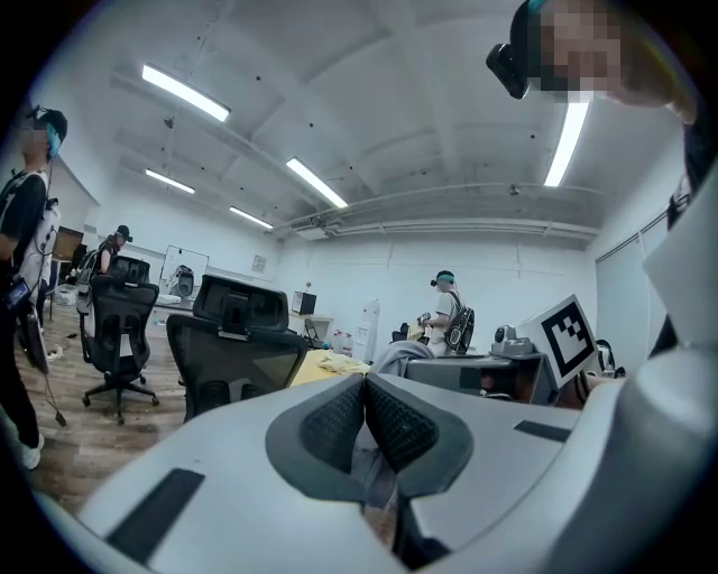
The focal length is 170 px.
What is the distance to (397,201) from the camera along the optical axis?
328.9 centimetres

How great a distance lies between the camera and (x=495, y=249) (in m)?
2.653

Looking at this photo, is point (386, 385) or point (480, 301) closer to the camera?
point (386, 385)

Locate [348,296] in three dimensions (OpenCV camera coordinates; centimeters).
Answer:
(-29.3, 19.0, 402.1)

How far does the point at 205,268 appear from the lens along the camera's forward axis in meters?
3.710

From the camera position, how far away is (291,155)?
8.523ft

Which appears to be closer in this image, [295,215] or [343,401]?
[343,401]

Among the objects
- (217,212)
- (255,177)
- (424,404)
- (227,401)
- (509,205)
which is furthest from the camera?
(217,212)

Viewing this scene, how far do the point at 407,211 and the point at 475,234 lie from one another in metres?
1.450

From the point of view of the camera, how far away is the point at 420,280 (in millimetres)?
3311

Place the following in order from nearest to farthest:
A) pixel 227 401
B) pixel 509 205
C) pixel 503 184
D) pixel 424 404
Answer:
pixel 424 404 → pixel 227 401 → pixel 503 184 → pixel 509 205

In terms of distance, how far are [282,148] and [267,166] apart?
549 millimetres

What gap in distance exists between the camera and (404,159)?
258.4 centimetres

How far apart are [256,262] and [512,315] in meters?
6.755

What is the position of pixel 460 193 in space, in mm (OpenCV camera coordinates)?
(1887, -1806, 2679)

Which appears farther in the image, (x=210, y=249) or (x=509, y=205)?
(x=210, y=249)

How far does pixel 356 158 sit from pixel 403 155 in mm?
862

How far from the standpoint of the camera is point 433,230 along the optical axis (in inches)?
116.13

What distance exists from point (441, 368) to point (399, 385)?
0.262 feet

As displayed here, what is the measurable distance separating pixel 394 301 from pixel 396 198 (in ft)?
7.023

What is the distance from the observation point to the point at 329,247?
459.7 cm

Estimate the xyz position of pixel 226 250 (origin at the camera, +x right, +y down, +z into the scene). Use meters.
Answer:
(-3.983, -1.132, 4.181)

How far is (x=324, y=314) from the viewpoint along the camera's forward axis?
4.244 meters
